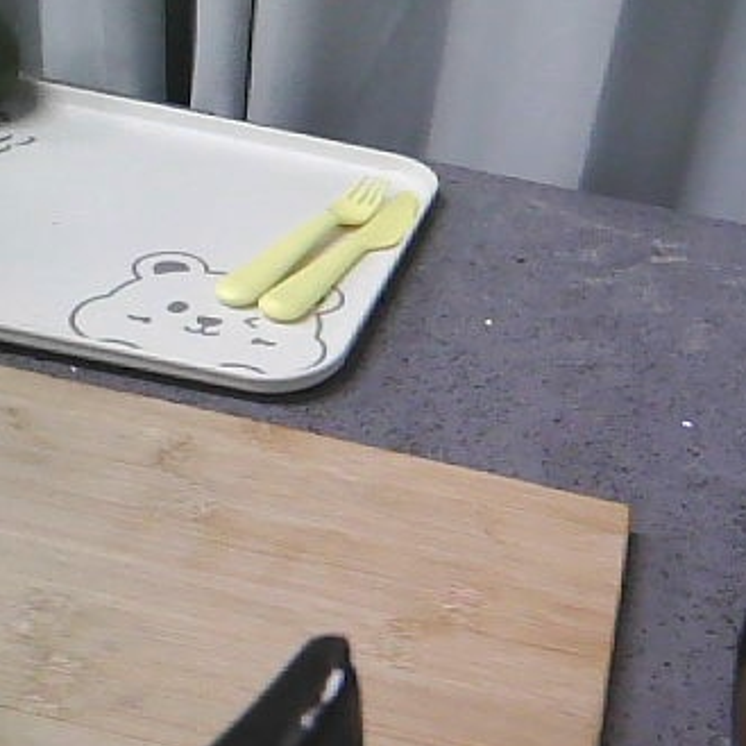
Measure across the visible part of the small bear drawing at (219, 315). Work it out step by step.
Real size ≈ 10.2 cm
Edges: (113, 290), (322, 340)
Size in the image = sqrt((322 - 113)^2 + (340 - 290)^2) = 215 px
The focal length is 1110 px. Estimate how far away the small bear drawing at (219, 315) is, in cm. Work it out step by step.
Distance = focal length * real size / size in the image = 1110 * 10.2 / 215 = 52.7 cm
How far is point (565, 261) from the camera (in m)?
0.641
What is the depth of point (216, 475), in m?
0.413
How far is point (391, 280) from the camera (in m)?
0.589
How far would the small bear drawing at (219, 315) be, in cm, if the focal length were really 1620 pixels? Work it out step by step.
Distance = focal length * real size / size in the image = 1620 * 10.2 / 215 = 76.9 cm
